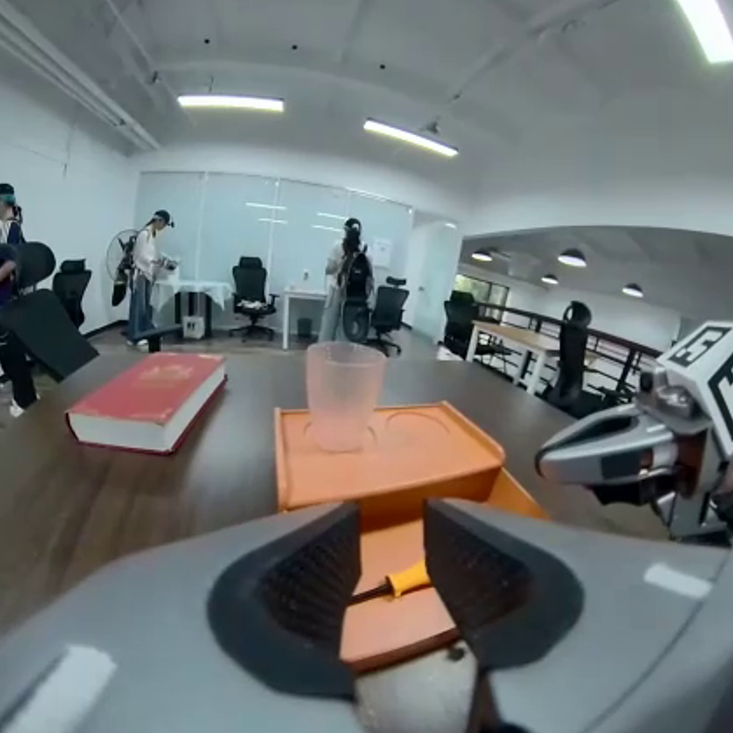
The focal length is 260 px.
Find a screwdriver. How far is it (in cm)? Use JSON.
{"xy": [415, 578], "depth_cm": 18.7}
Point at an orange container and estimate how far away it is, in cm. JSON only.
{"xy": [418, 453], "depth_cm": 27.6}
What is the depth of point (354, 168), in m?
3.30
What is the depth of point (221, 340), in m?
3.02
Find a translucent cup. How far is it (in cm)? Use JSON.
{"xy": [345, 373], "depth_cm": 22.3}
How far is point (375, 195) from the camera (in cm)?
354.8
